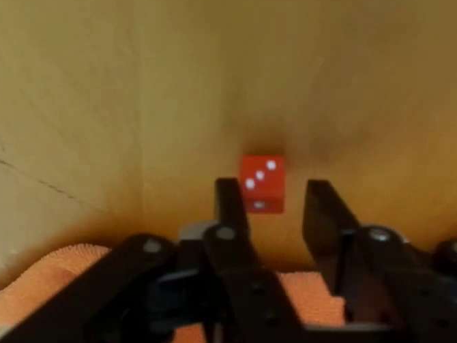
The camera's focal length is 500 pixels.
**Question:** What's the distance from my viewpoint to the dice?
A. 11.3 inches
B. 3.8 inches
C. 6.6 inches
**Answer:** C.

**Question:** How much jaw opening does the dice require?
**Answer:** 0.6 inches

